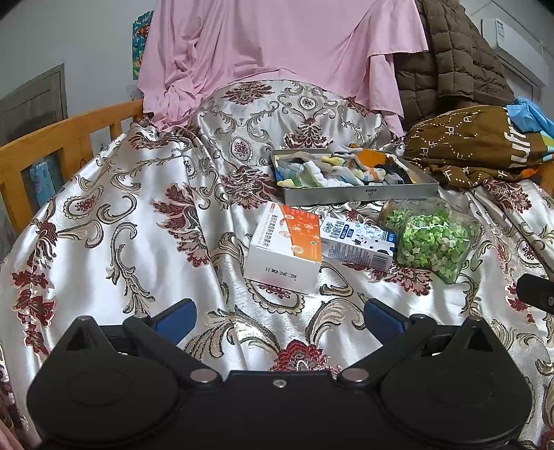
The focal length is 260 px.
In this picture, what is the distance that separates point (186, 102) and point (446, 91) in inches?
36.72

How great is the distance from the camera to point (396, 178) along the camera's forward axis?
49.3 centimetres

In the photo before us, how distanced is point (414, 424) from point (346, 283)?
0.843 feet

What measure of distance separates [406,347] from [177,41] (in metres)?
1.325

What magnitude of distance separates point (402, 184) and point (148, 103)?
0.865m

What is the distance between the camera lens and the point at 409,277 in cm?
31.5

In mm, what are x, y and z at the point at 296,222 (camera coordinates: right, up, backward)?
(20, 21, -331)

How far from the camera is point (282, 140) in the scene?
67.6 centimetres

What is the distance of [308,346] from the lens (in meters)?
0.205

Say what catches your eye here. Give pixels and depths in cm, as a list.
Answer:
- shallow grey tray [360,196]: 47.7 cm

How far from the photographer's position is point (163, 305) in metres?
0.209

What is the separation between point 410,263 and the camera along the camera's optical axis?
338mm

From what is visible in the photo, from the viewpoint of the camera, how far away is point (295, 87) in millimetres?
765

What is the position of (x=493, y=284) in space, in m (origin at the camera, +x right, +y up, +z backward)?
(0.286, -0.062, -0.256)

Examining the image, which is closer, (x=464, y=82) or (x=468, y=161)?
(x=468, y=161)

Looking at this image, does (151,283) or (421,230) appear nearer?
(151,283)

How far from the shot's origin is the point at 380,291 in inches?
11.55

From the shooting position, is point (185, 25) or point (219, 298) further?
point (185, 25)
